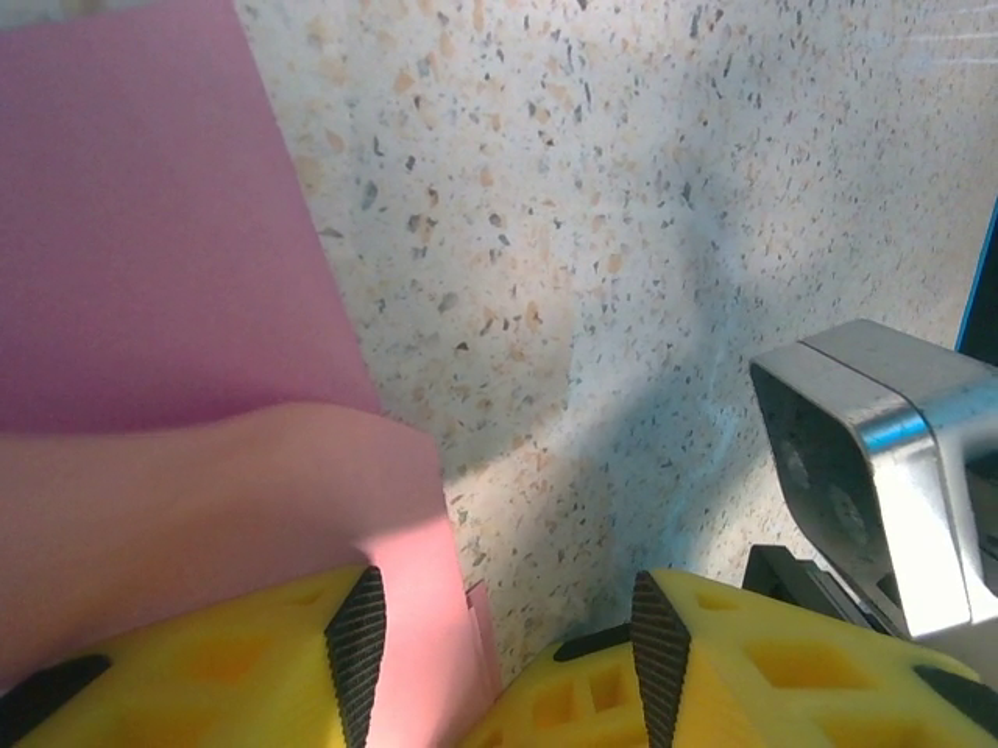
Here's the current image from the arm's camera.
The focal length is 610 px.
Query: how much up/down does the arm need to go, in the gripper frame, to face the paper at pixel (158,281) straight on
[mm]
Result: 52 mm up
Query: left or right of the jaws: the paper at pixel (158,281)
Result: Left
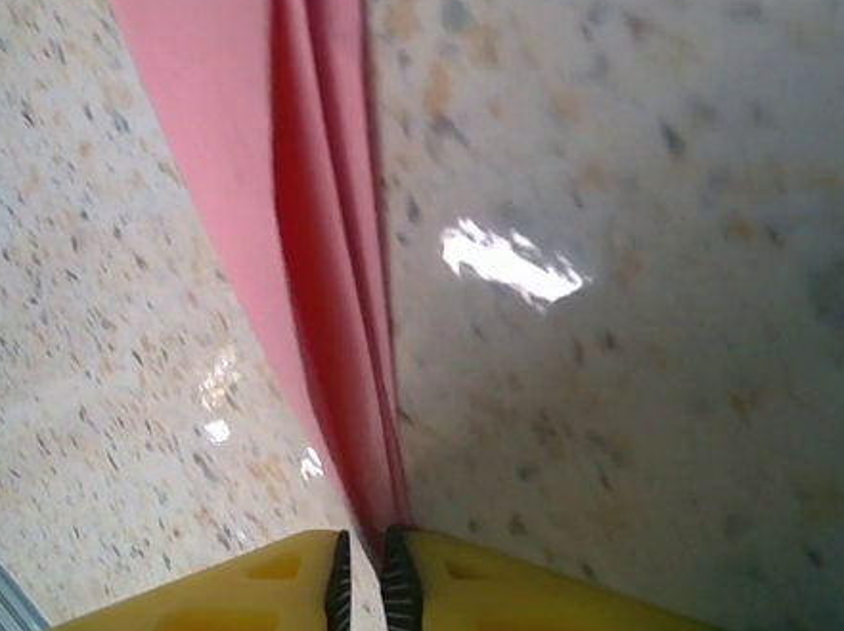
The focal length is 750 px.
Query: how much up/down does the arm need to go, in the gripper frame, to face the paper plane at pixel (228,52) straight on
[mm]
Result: 59 mm up
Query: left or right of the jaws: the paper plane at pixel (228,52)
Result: Left
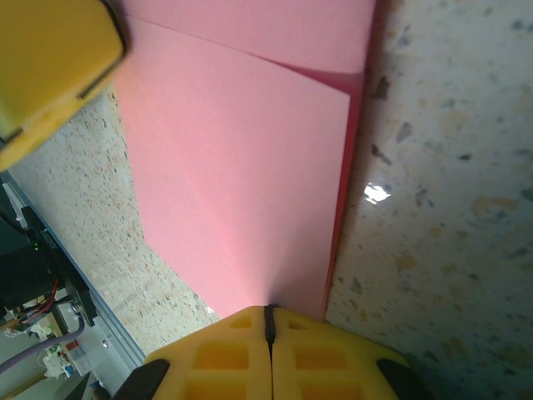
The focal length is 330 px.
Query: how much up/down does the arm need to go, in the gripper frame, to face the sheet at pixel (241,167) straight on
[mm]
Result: 45 mm up
